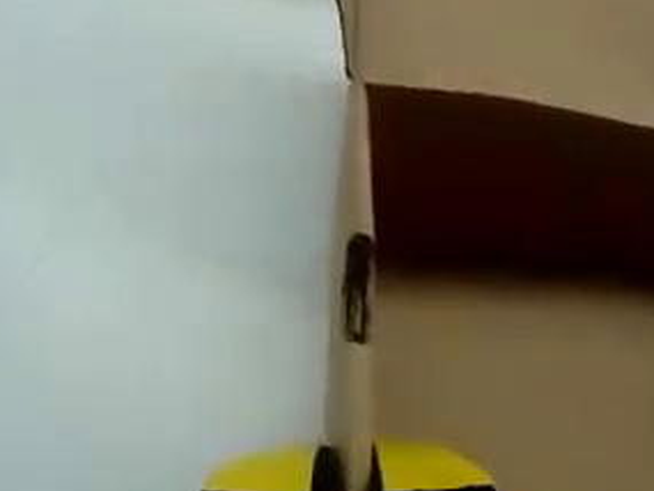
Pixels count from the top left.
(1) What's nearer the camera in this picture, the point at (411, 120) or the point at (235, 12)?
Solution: point at (411, 120)
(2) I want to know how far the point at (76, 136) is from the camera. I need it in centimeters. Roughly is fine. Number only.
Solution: 25
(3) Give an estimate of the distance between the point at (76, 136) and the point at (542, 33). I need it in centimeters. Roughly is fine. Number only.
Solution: 25
